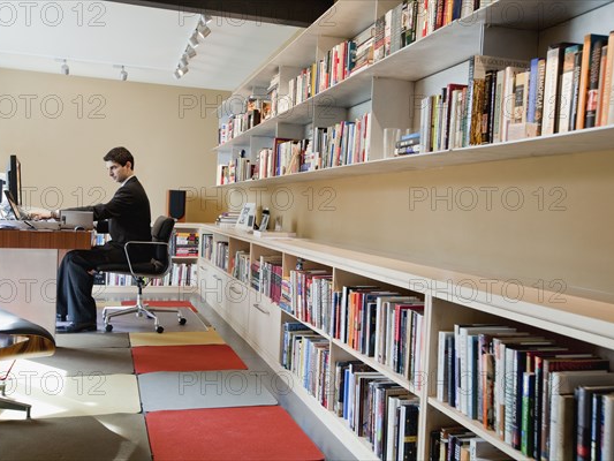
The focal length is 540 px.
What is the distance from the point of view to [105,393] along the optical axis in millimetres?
2945

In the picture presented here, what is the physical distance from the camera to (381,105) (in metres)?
2.79

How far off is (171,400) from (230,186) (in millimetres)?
3501

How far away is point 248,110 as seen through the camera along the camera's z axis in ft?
16.9

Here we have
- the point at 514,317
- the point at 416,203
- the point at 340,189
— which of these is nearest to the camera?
the point at 514,317

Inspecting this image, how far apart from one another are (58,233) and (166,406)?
1.20 meters

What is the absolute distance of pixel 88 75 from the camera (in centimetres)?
682

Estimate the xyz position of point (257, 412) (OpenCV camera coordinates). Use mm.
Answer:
(-261, 954, 2831)

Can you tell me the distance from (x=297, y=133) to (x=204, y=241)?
90.4 inches

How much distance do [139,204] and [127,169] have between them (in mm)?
400

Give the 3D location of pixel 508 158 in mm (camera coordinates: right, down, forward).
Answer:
(797, -285, 2161)

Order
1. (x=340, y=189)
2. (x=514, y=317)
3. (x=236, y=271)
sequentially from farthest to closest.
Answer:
1. (x=236, y=271)
2. (x=340, y=189)
3. (x=514, y=317)

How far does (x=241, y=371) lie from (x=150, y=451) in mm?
1225

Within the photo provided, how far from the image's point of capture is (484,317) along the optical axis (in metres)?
1.88

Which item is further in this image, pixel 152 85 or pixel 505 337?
pixel 152 85

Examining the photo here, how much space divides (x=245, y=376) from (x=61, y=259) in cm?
237

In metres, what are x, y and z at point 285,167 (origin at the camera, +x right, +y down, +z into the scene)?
(-0.17, -0.48, 4.09)

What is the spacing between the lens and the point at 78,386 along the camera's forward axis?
120 inches

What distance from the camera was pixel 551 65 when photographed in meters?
1.59

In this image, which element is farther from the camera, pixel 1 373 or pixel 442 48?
pixel 1 373

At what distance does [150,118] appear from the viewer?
23.4 feet

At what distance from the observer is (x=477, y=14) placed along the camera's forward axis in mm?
1899

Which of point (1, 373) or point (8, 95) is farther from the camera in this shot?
point (8, 95)
